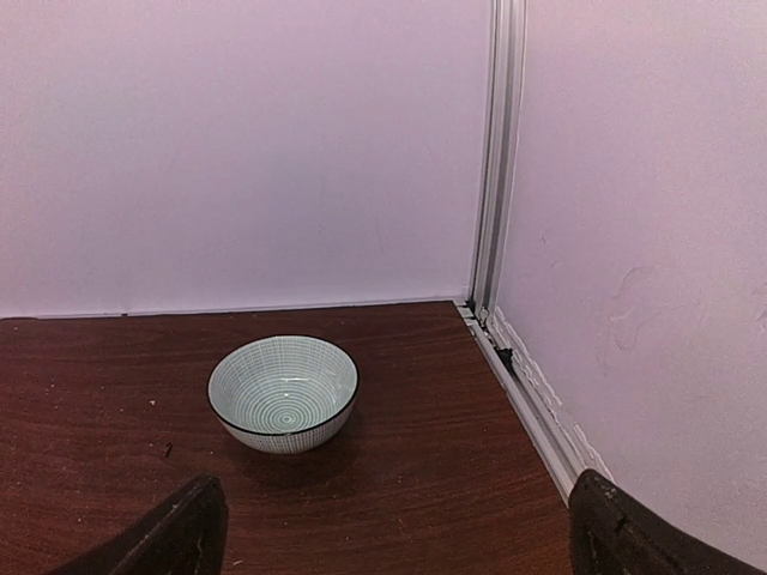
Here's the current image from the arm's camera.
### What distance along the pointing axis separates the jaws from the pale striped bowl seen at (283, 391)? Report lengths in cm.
That'd be 18.9cm.

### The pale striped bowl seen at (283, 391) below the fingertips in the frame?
No.

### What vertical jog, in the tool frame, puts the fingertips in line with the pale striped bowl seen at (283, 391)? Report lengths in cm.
The gripper should go 11.6cm down.

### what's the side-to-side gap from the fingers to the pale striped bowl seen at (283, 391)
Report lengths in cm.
Estimate: 8.7cm to the left.

